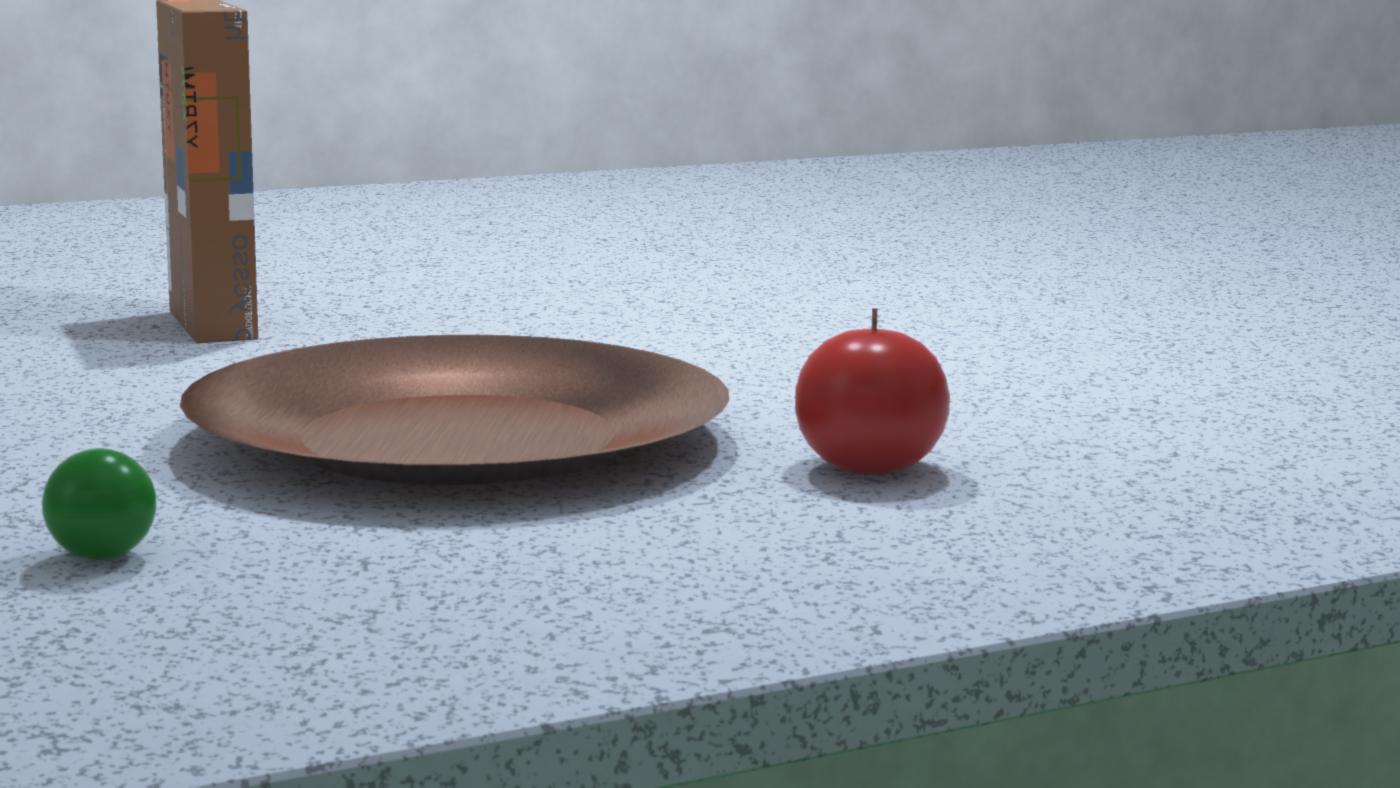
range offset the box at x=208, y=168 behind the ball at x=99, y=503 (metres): 0.376
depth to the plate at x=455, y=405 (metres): 1.098
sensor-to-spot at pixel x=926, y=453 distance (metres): 0.992
